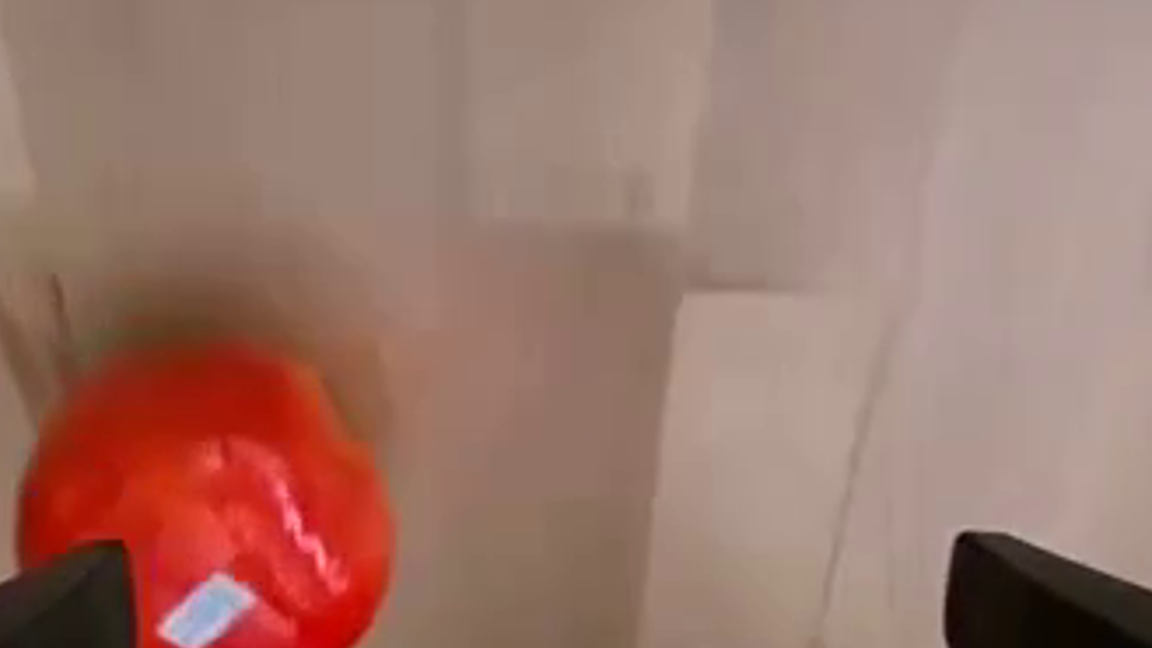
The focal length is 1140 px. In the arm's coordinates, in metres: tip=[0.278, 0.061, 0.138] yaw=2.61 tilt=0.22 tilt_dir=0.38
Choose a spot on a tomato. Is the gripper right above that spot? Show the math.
Tomato: pixel (208, 527)
Spot straight below the gripper: (583, 138)
Offset right in the picture ~ -0.067 m
Offset up in the picture ~ -0.062 m
Picture right, in the arm's axes = (cos(yaw), sin(yaw)) = (cos(2.61), sin(2.61)) = (-0.862, 0.507)
Picture up, in the arm's axes = (-sin(yaw), cos(yaw)) = (-0.507, -0.862)
Move = offset right * picture right + offset up * picture up = -0.067 * (-0.862, 0.507) + (-0.062) * (-0.507, -0.862) = (0.089, 0.019) m
Goal = tip + move = (0.278, 0.061) + (0.089, 0.019) = (0.367, 0.080) m
Distance to move = sqrt(0.089**2 + 0.019**2) = 0.091 m
Lined up (within 0.02 m)? 0.091 >= 0.02, so no
